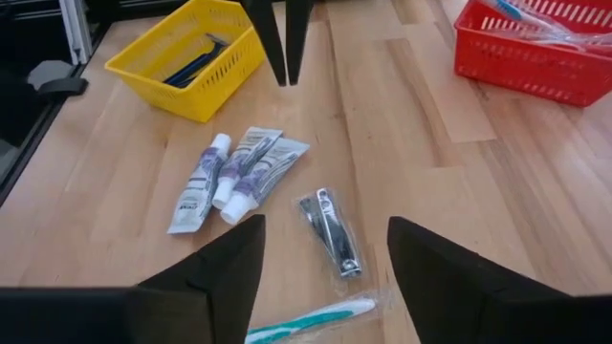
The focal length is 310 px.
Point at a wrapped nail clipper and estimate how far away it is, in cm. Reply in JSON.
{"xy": [331, 234], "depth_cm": 23.6}
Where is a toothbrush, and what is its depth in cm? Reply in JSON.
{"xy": [306, 321], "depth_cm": 19.8}
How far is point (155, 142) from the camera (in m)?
0.319
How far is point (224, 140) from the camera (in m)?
0.285
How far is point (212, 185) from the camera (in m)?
0.259
